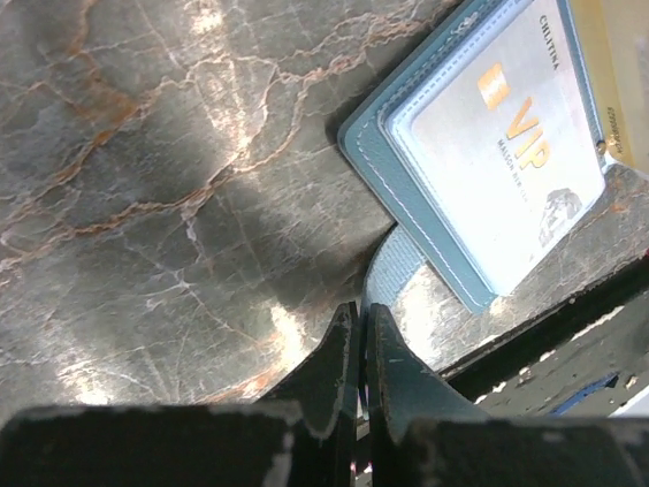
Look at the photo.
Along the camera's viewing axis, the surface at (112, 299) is 12.3 cm out.
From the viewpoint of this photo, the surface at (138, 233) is 11.8 cm away.
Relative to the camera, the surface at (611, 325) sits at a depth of 27.0 cm.
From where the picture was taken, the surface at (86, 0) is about 9.4 cm away.
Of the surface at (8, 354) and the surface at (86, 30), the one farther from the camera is the surface at (8, 354).
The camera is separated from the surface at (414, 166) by 13.5 cm.
